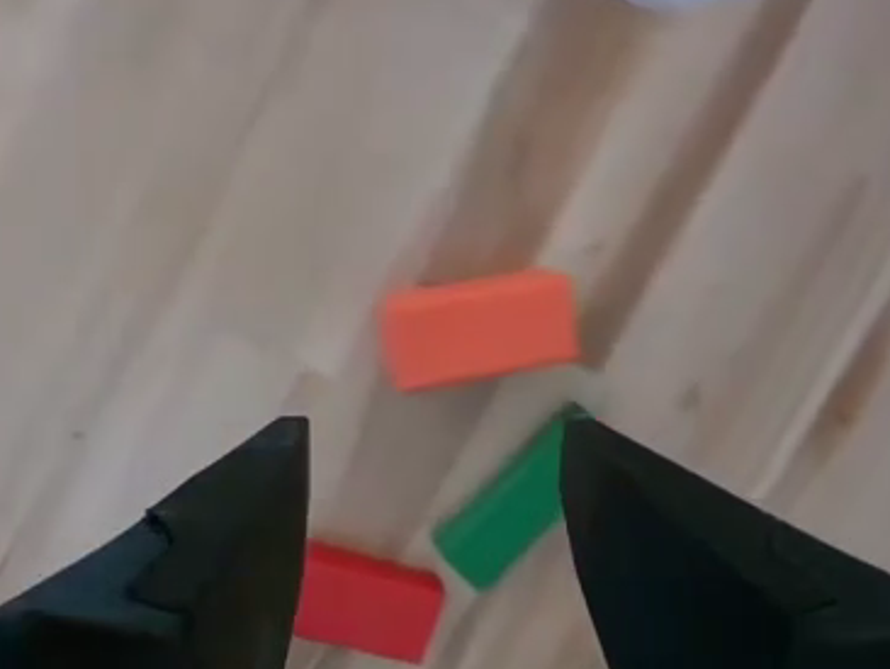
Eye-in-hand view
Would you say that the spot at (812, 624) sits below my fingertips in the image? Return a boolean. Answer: True.
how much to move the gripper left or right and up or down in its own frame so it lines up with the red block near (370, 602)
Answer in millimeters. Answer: Move the gripper 13 mm left and 140 mm down.
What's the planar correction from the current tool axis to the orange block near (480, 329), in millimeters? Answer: You'd move 23 mm right and 36 mm down.
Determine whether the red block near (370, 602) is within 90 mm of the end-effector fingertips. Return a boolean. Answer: false
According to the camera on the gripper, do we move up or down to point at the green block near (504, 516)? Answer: Camera frame says down.
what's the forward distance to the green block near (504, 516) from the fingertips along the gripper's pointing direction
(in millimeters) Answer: The green block near (504, 516): 150 mm.
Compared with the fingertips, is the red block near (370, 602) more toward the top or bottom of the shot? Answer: The red block near (370, 602) is closer to the bottom edge than the fingertips.
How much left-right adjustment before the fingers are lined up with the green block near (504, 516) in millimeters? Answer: Best guess: 36 mm right.
